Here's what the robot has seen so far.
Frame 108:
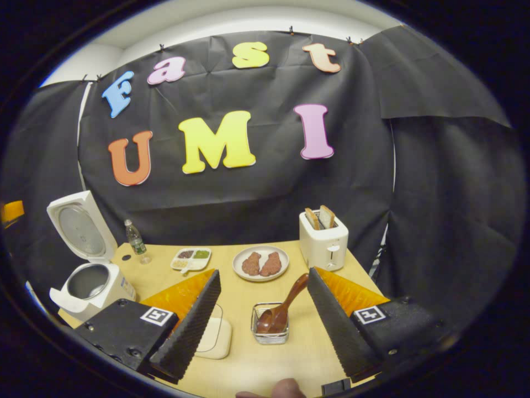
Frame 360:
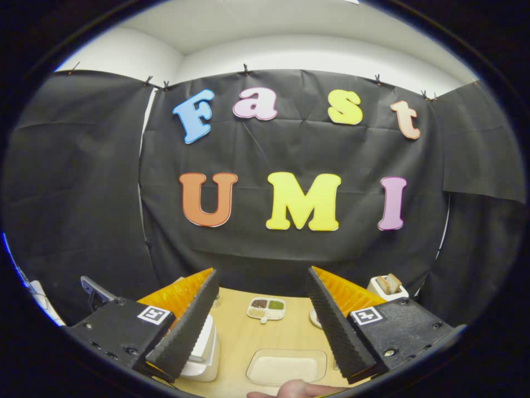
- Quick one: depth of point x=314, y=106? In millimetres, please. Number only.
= 822
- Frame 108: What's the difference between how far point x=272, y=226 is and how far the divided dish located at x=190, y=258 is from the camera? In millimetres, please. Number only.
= 237
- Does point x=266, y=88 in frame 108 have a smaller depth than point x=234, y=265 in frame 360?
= yes
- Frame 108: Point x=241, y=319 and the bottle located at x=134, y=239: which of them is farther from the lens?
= bottle located at x=134, y=239
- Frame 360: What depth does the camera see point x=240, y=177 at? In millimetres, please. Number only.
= 896
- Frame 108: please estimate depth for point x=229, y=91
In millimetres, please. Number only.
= 733
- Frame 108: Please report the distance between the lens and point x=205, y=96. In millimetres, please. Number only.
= 730
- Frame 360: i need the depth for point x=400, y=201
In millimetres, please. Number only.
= 761
